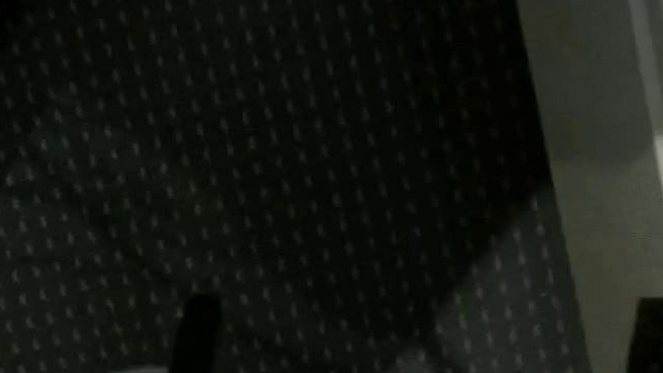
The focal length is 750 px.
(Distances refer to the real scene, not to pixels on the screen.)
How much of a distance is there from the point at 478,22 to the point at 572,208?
232mm

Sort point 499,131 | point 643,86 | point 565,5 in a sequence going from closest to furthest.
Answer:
point 643,86 < point 565,5 < point 499,131

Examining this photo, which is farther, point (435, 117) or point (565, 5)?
point (435, 117)

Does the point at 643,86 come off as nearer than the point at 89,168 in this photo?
Yes

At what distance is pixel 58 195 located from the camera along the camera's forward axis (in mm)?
826

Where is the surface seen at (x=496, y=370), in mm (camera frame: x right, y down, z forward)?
(181, 203, 826)

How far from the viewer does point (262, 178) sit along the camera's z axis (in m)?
0.82

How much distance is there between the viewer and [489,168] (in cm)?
80.7

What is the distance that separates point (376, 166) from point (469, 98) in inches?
4.70

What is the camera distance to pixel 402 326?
0.83 metres

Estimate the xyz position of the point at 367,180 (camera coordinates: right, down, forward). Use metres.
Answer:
(0.038, -0.005, 0.814)

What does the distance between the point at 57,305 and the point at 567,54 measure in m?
0.60

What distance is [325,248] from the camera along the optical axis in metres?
0.82

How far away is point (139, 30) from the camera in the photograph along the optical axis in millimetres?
805

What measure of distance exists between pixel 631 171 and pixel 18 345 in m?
0.68

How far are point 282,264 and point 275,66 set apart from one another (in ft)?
0.71

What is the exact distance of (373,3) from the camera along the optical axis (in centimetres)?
79.6

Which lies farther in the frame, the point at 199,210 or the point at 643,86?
the point at 199,210

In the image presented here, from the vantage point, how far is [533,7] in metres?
0.65

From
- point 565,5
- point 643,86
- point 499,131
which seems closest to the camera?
point 643,86

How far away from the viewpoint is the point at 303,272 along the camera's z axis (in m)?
0.83

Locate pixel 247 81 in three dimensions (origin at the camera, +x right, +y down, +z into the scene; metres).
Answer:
(-0.091, -0.111, 0.807)

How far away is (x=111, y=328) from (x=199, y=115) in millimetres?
264
